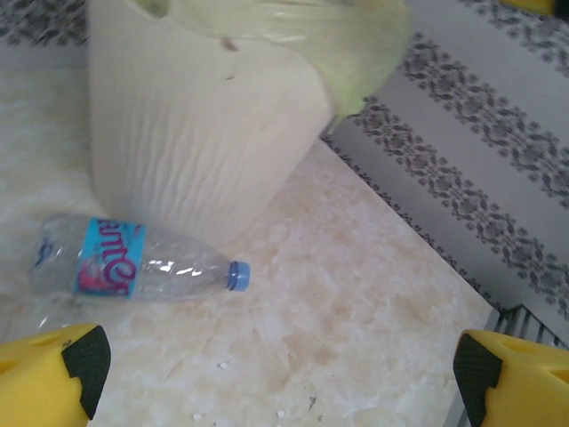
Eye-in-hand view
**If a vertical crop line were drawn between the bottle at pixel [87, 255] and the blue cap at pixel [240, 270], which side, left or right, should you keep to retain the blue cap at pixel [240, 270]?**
right

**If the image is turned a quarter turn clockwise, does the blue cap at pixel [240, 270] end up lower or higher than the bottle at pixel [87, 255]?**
lower

